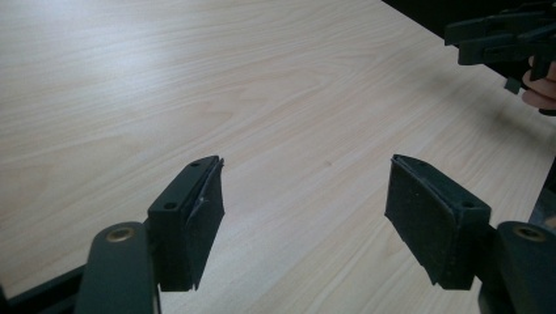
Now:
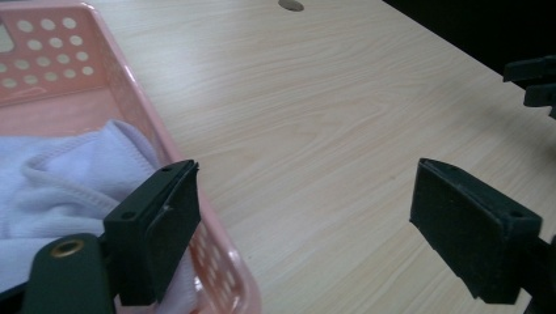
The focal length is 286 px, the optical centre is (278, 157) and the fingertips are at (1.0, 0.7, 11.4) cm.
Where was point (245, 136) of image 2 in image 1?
[133, 119]
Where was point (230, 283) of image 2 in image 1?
out of view
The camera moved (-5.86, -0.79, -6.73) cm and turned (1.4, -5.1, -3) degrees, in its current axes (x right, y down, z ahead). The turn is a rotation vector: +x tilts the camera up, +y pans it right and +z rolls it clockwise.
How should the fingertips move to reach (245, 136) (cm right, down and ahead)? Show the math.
Match in image 1: (133, 119)
Lens distortion: small
With the camera's turn undone = (133, 119) rotated by (-1.4, 5.1, 3) degrees = (166, 121)
Parallax in x = 166 - 245 = -79 px
Pixels from centre = 166 - 278 = -112 px
Depth = (focal length * move right - pixels from centre * move ahead) / parallax = (286 * (-5.86) - (-112) * (-6.73)) / (-79) = (-1675.96 - 753.76) / (-79) = -2429.72 / (-79) = 30.8 cm
Right of the camera = (x - centre x) * depth / focal length = (245 - 278) * 30.8 / 286 = -3.6 cm
Down from the camera = (y - centre y) * depth / focal length = (136 - 157) * 30.8 / 286 = -2.3 cm
From the fingertips = (right, down, depth) - fingertips = (-3.6, -2.3, 30.8) - (1.0, 0.7, 11.4) = (-4.6, -3.0, 19.4) cm
Between the fingers? no
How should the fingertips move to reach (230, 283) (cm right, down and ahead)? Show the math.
Match in image 1: out of view, so can't triangulate
Depth by eye ~ 14.8 cm
Right of the camera = (x - centre x) * depth / focal length = (230 - 278) * 14.8 / 286 = -2.5 cm
Down from the camera = (y - centre y) * depth / focal length = (283 - 157) * 14.8 / 286 = 6.5 cm
From the fingertips = (right, down, depth) - fingertips = (-2.5, 6.5, 14.8) - (1.0, 0.7, 11.4) = (-3.5, 5.8, 3.4) cm
Between the fingers? no
